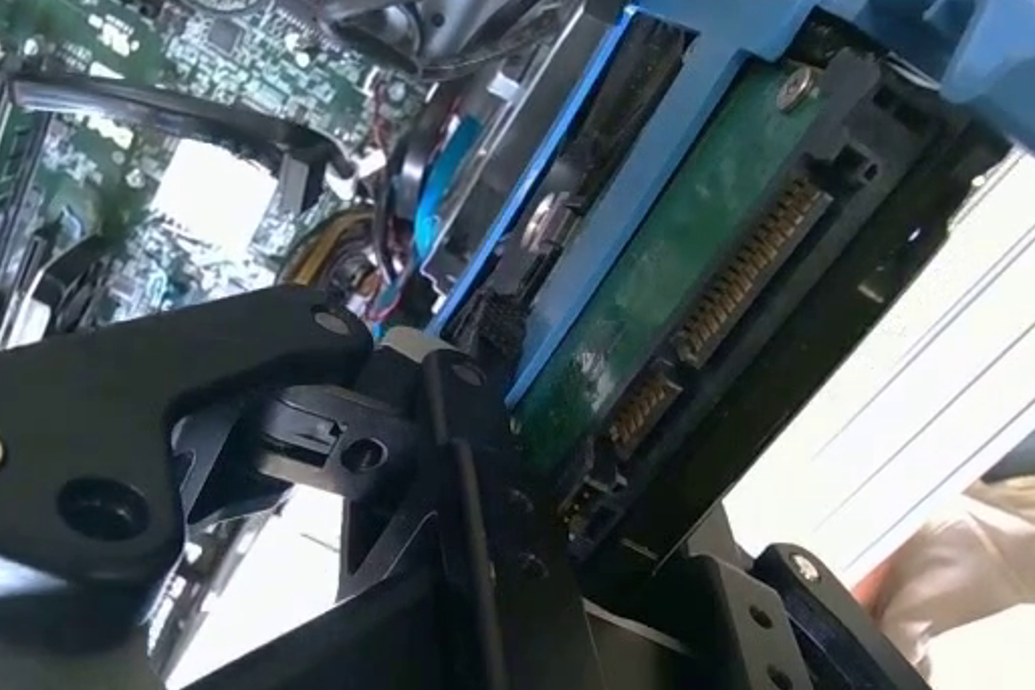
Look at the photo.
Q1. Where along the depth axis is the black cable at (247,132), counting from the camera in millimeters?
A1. 205 millimeters

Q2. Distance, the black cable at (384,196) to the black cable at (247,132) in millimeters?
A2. 91 millimeters

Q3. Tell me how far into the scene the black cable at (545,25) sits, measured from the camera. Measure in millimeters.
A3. 236 millimeters

